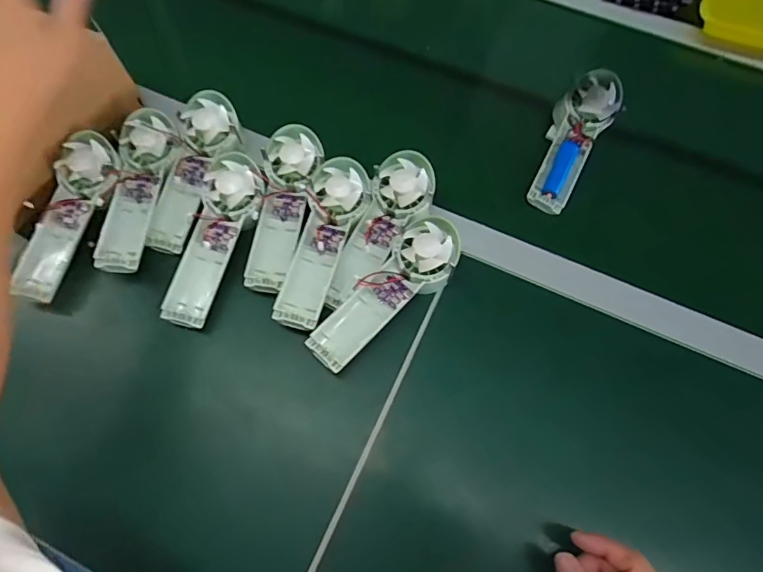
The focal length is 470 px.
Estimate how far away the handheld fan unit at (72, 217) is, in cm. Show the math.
Edges: (100, 133), (36, 302)
Actual size: about 18.2 cm
Size in pixels = sqrt((100 - 36)^2 + (302 - 133)^2) = 181 px
Distance from the camera = focal length * actual size / size in pixels = 470 * 18.2 / 181 = 47.3 cm
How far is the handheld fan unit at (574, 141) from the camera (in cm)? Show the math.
Edges: (608, 69), (530, 205)
Actual size: about 17.8 cm
Size in pixels = sqrt((608 - 530)^2 + (205 - 69)^2) = 157 px
Distance from the camera = focal length * actual size / size in pixels = 470 * 17.8 / 157 = 53.3 cm
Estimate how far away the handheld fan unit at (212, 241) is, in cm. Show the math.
Edges: (244, 154), (187, 327)
Actual size: about 18.0 cm
Size in pixels = sqrt((244 - 187)^2 + (327 - 154)^2) = 182 px
Distance from the camera = focal length * actual size / size in pixels = 470 * 18.0 / 182 = 46.5 cm
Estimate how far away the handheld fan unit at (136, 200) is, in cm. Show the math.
Edges: (156, 109), (111, 272)
Actual size: about 17.1 cm
Size in pixels = sqrt((156 - 111)^2 + (272 - 109)^2) = 169 px
Distance from the camera = focal length * actual size / size in pixels = 470 * 17.1 / 169 = 47.6 cm
